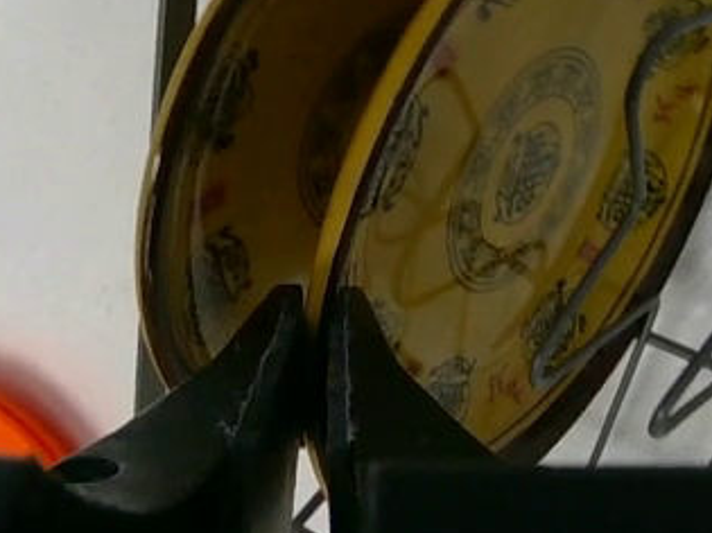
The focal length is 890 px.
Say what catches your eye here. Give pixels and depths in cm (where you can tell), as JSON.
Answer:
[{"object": "divider wire", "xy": [636, 147]}, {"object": "patterned plate", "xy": [559, 159], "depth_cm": 19.0}]

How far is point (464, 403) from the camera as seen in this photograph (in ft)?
0.67

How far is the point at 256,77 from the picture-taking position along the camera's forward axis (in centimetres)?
14.9

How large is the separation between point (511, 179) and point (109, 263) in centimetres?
23.6

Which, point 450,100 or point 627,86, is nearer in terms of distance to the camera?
point 450,100

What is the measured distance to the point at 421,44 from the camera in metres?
0.12

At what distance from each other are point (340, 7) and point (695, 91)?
10.1 centimetres

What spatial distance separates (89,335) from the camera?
40.0 centimetres

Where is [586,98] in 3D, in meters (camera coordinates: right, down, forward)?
(0.049, -0.036, 0.186)

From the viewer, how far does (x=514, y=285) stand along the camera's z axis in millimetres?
200

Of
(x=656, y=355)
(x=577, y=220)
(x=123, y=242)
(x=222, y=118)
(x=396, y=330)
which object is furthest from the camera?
(x=123, y=242)

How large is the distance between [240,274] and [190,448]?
0.08 m

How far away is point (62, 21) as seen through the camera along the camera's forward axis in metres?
0.33

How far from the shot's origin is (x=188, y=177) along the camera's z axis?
14.7cm

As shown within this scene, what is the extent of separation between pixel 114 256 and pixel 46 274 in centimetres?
4.9

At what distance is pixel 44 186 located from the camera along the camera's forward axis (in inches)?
14.83

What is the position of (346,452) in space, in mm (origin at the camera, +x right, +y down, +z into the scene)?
(-1, 18, 86)

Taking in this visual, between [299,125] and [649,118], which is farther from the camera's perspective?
[649,118]
